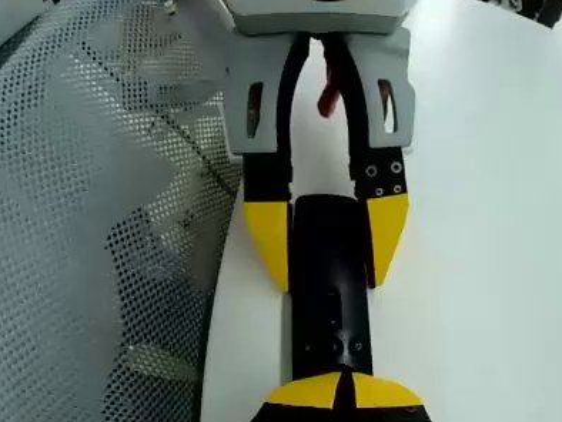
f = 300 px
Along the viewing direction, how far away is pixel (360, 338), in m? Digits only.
0.131
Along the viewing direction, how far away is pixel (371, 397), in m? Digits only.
0.078
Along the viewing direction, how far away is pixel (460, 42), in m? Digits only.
0.314
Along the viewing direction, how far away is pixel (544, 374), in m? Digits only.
0.104
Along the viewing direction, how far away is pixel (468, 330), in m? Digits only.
0.131
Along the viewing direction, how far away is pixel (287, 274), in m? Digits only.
0.153
